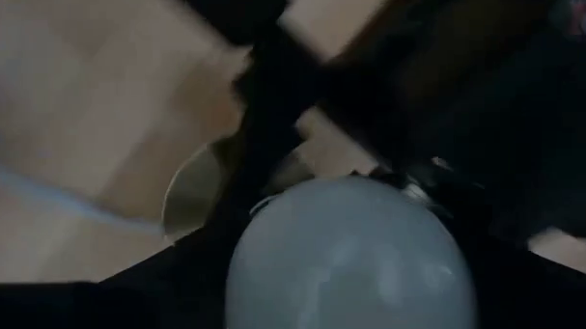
Q: the camera and point (x=320, y=275) less than 0.03 meters apart?
A: No.
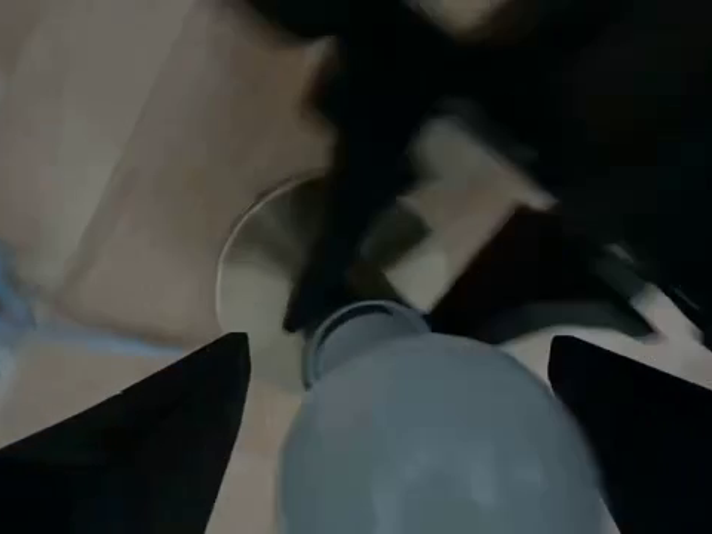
Q: the camera and point (x=63, y=54) less than 0.09 meters apart?
A: No.
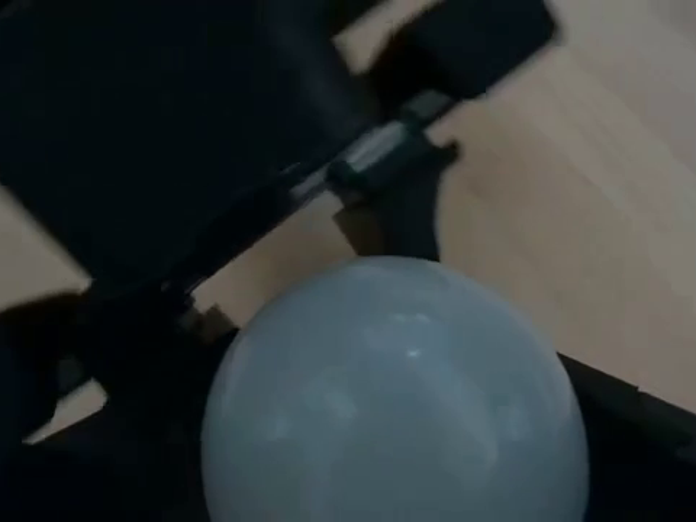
Q: the camera and point (x=595, y=25) less than 0.1 meters apart?
A: No.
